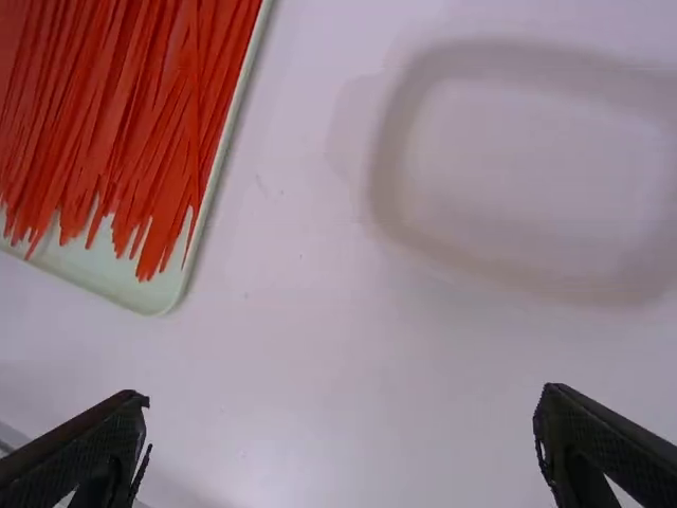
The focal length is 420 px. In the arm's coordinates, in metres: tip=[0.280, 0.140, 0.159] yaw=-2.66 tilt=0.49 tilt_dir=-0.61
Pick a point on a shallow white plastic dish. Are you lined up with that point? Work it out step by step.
Shallow white plastic dish: pixel (95, 269)
Going straight down, the gripper lands at: (412, 304)
Offset right in the image ≈ -0.258 m
Offset up in the image ≈ 0.023 m
Image right, in the arm's axes = (cos(yaw), sin(yaw)) = (cos(-2.66), sin(-2.66)) = (-0.886, -0.463)
Image up, in the arm's axes = (-sin(yaw), cos(yaw)) = (0.463, -0.886)
Move = offset right * image right + offset up * image up = -0.258 * (-0.886, -0.463) + 0.023 * (0.463, -0.886) = (0.239, 0.099) m
Goal = tip + move = (0.280, 0.140) + (0.239, 0.099) = (0.519, 0.239) m
Length of the move = sqrt(0.239^2 + 0.099^2) = 0.259 m
Lined up (within 0.02 m)? 0.259 >= 0.02, so no
